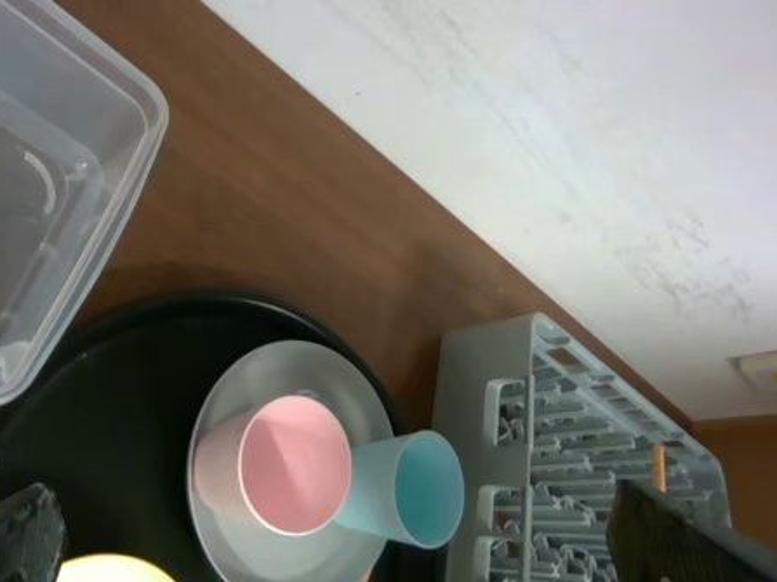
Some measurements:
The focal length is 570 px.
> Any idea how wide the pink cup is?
Maybe 9.3 centimeters.
